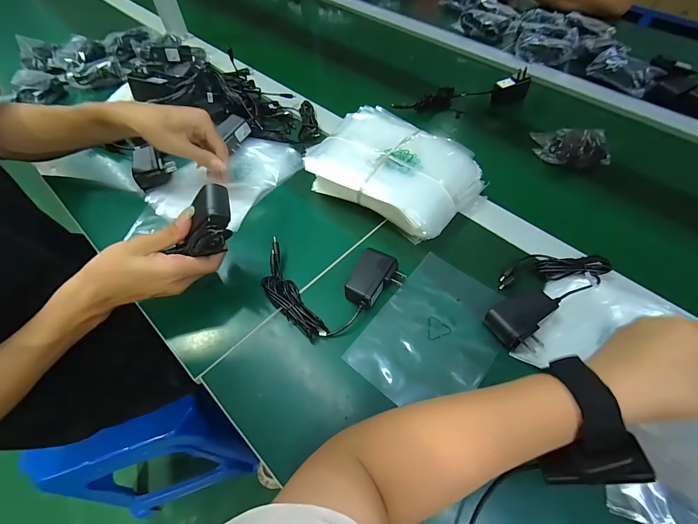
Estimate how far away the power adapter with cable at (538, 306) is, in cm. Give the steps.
Opposite edges: (499, 340), (605, 258)
True size ≈ 16.3 cm
Apparent size = √((605 - 499)² + (340 - 258)²) = 134 px
Focal length ≈ 330 px
Depth = focal length × true size / apparent size = 330 × 16.3 / 134 = 40.1 cm
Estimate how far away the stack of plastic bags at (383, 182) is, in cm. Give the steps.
Opposite edges: (324, 138), (462, 209)
True size ≈ 23.0 cm
Apparent size = √((462 - 324)² + (209 - 138)²) = 155 px
Depth = focal length × true size / apparent size = 330 × 23.0 / 155 = 49.0 cm
